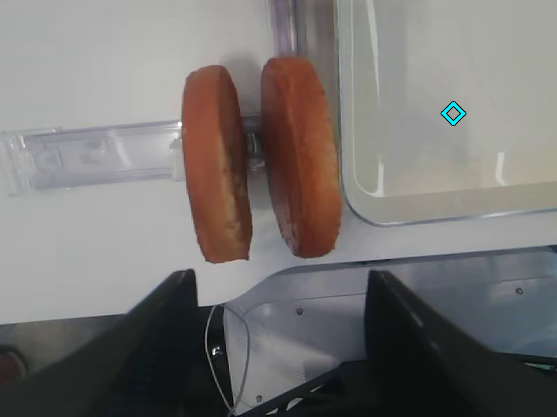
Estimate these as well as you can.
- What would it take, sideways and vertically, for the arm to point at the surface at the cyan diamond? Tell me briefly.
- I'd say 10.7 centimetres right and 1.8 centimetres up.
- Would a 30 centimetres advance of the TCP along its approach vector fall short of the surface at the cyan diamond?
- No
